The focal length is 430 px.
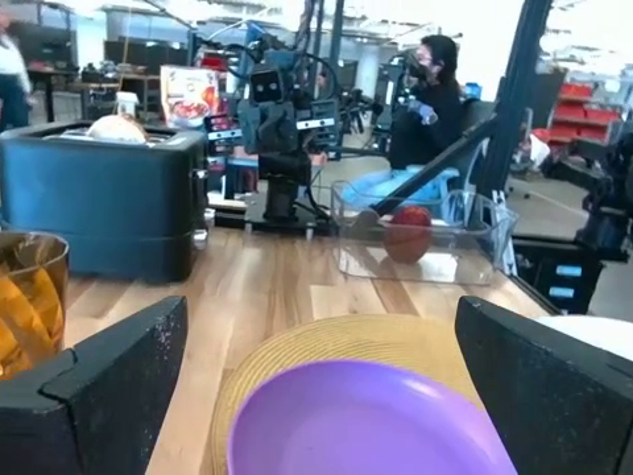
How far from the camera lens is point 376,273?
0.639 meters

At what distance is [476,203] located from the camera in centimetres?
75.6

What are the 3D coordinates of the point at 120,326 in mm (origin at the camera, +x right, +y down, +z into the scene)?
(-39, 18, 83)

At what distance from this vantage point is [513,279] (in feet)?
2.277

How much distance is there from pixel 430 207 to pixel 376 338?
0.389 metres

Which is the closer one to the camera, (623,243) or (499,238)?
(499,238)

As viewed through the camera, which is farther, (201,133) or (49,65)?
(49,65)

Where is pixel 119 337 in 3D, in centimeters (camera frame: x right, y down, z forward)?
(-3.7, 1.9, 7.7)

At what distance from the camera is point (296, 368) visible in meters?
0.354

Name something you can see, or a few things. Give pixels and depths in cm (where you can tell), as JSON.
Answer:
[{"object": "glass", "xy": [3, 304]}, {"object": "plate", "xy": [372, 416], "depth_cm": 34.5}]

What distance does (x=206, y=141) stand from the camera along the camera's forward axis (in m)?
0.613

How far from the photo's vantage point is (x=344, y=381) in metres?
0.363

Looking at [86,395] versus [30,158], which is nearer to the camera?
[86,395]

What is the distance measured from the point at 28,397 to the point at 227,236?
0.687m

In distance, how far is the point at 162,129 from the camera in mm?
683

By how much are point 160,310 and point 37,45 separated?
16.851 ft

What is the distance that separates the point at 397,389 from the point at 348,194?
18.30 inches

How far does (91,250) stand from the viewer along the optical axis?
1.621ft
